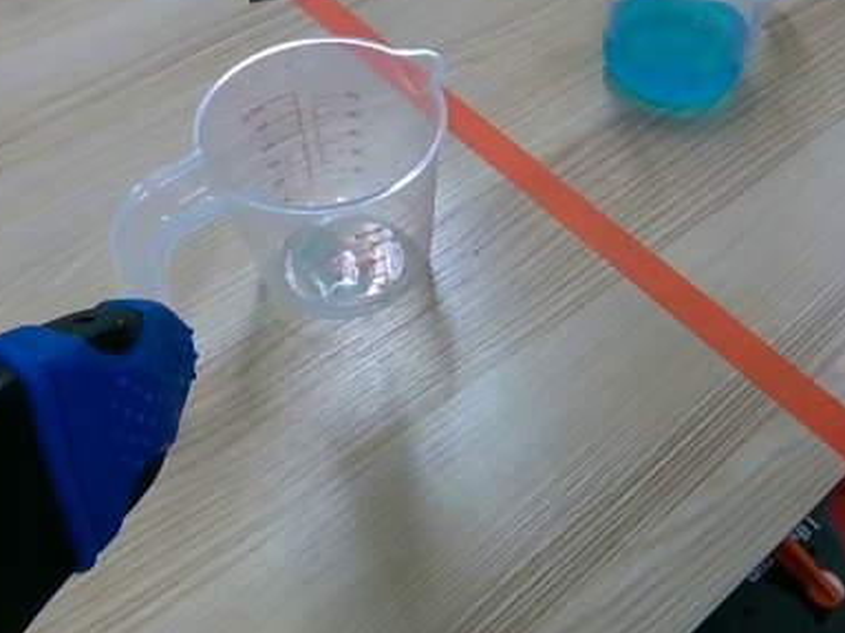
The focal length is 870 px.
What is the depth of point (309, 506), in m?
0.32
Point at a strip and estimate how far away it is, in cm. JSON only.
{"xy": [797, 393], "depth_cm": 35.6}
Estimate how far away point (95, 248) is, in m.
0.40
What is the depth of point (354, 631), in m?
0.30
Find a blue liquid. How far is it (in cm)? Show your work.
Position in the image: (674, 43)
Opposite edges: (605, 33), (743, 63)
Size in pixels = sqrt((743 - 605)^2 + (63 - 33)^2) = 141 px
Real size: about 7.1 cm
Distance = focal length * real size / size in pixels = 870 * 7.1 / 141 = 43.8 cm
